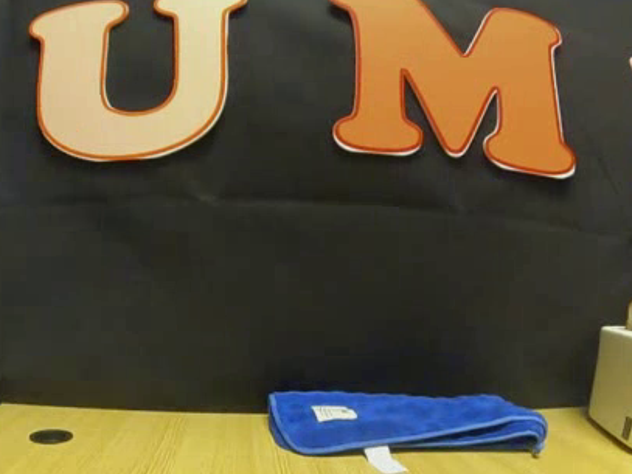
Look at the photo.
Prompt: Of the spot at pixel (336, 457) and the spot at pixel (463, 131), which sits deeper in the scene?
Response: the spot at pixel (463, 131)

Prompt: What's the range from the camera to the spot at pixel (232, 473)?
Response: 432 mm

Prompt: Estimate the camera's range to the spot at pixel (348, 16).
Response: 612 mm

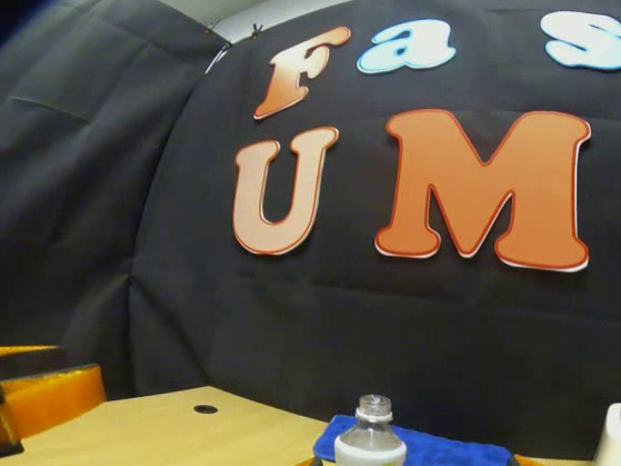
Prompt: Of the spot at pixel (573, 458) and the spot at pixel (231, 269), which sits deeper in the scene?
Response: the spot at pixel (231, 269)

Prompt: What's the range from the camera to the spot at pixel (267, 167)?
Response: 755 mm

Prompt: Estimate the camera's range to the spot at pixel (600, 373).
Response: 324 mm

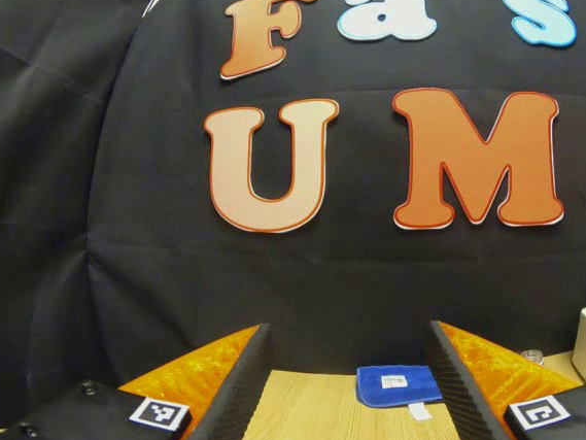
Prompt: Of the spot at pixel (369, 254) and the spot at pixel (151, 314), which sits deeper in the scene?
Response: the spot at pixel (151, 314)

Prompt: What's the range from the camera to the spot at pixel (320, 69)?
Response: 598 mm

Prompt: Estimate the camera's range to the spot at pixel (500, 192).
Response: 511 mm

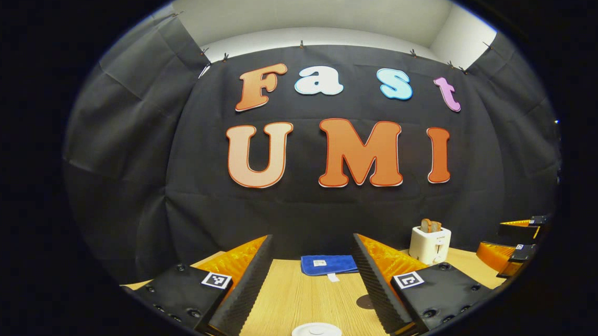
Prompt: Of the spot at pixel (348, 262) and the spot at pixel (296, 247), which sits deeper in the scene?
Response: the spot at pixel (296, 247)

Prompt: What's the range from the camera to the spot at pixel (356, 93)?
Response: 628 mm

Prompt: Estimate the camera's range to the spot at pixel (344, 169).
Response: 603 mm

